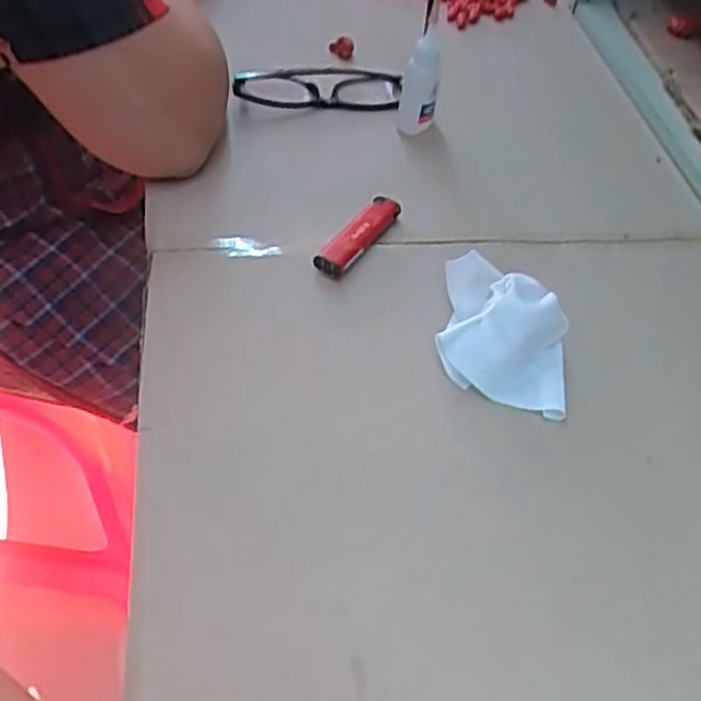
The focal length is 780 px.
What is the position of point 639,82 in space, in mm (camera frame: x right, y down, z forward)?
(228, -212, 618)

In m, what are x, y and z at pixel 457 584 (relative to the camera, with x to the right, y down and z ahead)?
(0.045, 0.098, 0.329)

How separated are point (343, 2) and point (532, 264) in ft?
1.20

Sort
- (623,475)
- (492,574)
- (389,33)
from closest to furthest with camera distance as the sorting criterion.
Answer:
(492,574) < (623,475) < (389,33)

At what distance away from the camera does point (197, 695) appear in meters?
0.29

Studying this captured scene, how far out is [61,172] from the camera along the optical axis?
614 mm

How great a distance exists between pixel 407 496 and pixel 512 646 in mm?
76

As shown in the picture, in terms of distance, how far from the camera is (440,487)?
1.174ft

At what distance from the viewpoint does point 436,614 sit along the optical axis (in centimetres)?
31.9

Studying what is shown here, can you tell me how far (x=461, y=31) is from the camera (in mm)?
666

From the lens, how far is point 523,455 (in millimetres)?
377

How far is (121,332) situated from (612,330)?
37.6 centimetres

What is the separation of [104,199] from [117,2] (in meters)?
0.26

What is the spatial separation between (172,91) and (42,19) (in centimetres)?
7.9

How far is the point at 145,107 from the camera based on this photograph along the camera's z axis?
0.47 meters

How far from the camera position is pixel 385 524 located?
0.34 metres

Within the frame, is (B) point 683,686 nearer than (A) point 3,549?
Yes

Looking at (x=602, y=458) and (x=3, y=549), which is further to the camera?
(x=3, y=549)

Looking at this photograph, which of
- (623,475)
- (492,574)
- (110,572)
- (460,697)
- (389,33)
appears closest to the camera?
(460,697)

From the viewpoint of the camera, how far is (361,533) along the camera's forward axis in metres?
0.34

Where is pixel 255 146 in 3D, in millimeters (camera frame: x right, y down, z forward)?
(-64, -138, 528)

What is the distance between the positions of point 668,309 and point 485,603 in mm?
227

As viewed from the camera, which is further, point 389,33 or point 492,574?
point 389,33
